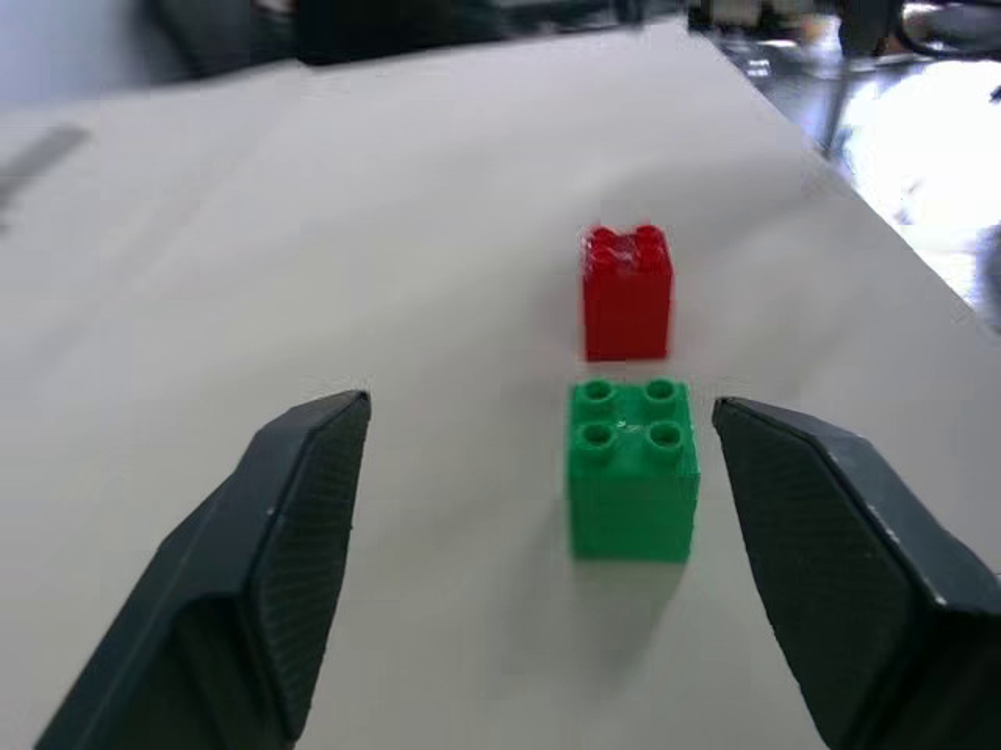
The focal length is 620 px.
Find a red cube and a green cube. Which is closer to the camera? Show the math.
Red cube: pixel (627, 294), depth ≈ 22.6 cm
Green cube: pixel (634, 469), depth ≈ 15.2 cm
Compare the depths: 15.2 < 22.6
Answer: green cube
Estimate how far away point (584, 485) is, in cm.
15.5
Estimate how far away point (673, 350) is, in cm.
24.4
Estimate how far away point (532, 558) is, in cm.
17.6
